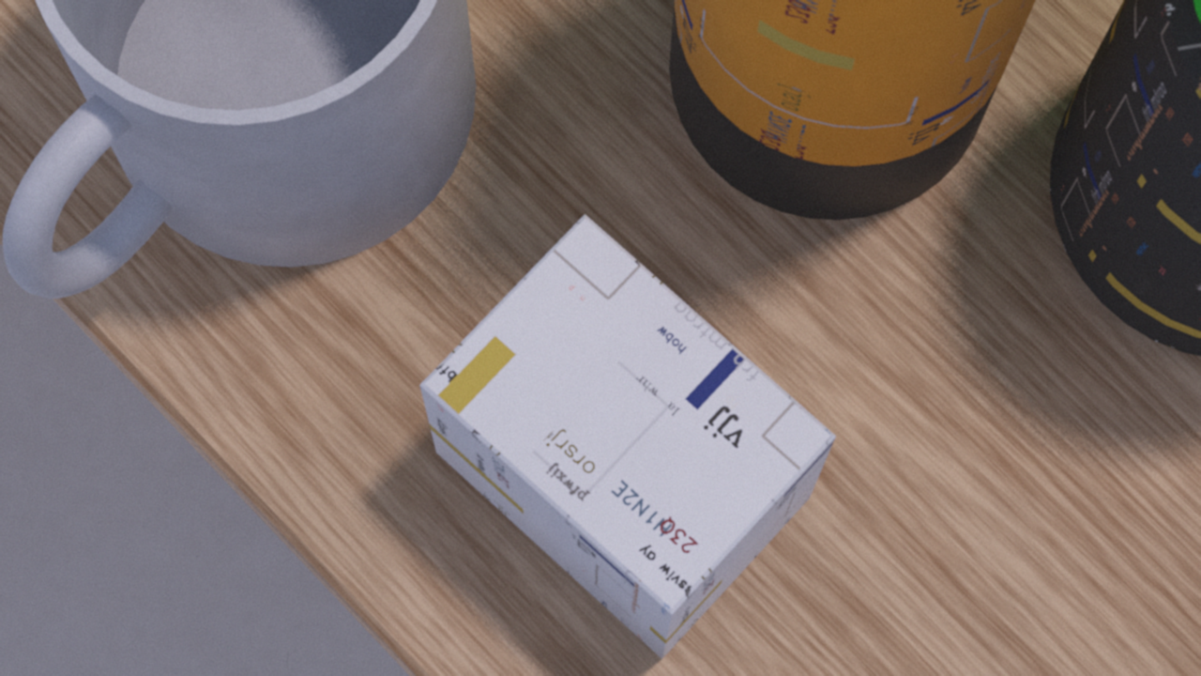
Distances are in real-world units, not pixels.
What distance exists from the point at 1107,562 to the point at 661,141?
14.1 centimetres

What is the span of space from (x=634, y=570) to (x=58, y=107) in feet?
0.629

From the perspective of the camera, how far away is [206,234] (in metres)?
0.598

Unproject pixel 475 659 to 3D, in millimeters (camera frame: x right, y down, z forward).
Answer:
(-28, 72, 589)

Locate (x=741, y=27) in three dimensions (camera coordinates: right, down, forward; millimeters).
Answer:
(28, -62, 528)

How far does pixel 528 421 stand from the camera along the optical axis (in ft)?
1.756

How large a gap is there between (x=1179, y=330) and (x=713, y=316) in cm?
10.5

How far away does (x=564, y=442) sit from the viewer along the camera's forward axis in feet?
1.752

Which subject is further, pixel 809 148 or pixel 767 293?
pixel 767 293

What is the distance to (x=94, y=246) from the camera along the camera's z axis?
1.902ft

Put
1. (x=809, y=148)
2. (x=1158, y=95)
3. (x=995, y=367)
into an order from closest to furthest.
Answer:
(x=1158, y=95) → (x=809, y=148) → (x=995, y=367)

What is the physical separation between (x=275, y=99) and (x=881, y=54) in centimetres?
16.8

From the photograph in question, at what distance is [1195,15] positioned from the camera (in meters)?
0.487

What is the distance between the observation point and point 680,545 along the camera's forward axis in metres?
0.529

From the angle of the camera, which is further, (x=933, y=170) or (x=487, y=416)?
(x=933, y=170)

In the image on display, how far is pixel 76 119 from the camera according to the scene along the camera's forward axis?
53.0 cm

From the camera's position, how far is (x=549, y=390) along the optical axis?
537 mm
